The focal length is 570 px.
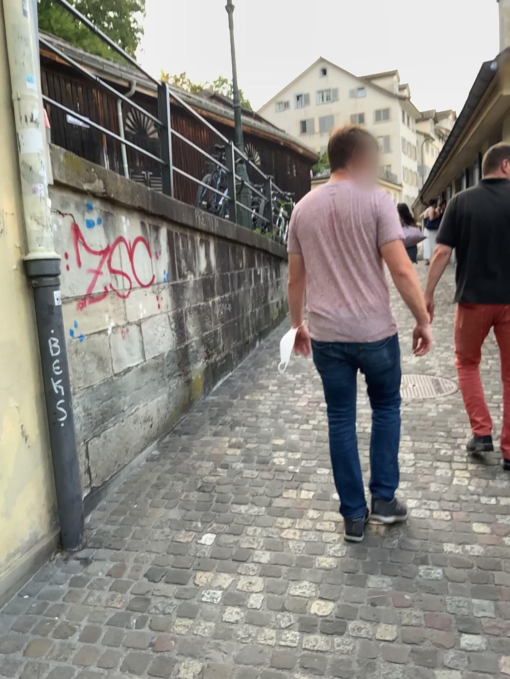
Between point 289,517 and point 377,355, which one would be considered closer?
point 377,355

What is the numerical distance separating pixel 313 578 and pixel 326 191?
165 cm

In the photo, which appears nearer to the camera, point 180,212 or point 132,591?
point 132,591

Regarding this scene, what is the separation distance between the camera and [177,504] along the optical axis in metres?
3.07

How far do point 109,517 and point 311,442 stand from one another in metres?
1.45

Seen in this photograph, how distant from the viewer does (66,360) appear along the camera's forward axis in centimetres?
263

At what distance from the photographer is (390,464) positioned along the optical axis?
103 inches

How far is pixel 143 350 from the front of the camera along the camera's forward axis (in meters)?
3.75

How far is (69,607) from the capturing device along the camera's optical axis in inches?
90.0

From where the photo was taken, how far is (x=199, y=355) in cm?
484

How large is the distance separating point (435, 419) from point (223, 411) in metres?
1.60

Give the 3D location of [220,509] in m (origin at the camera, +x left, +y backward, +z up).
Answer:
(0.19, -2.99, -0.90)

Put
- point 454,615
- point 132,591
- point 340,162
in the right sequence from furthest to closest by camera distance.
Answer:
point 340,162
point 132,591
point 454,615

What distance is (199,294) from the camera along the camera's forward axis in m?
4.89

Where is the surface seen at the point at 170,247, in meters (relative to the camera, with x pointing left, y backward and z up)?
(0.65, -4.32, 0.69)

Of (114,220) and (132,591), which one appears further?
(114,220)

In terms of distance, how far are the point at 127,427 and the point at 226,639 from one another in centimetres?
167

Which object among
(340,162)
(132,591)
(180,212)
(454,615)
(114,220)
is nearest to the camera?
(454,615)

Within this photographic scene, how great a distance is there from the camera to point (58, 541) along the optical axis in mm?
2709

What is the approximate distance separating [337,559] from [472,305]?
5.12ft

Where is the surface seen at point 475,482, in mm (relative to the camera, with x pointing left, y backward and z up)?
(-1192, -3096, -790)

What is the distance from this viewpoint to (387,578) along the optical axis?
236cm

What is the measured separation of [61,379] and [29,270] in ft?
1.65
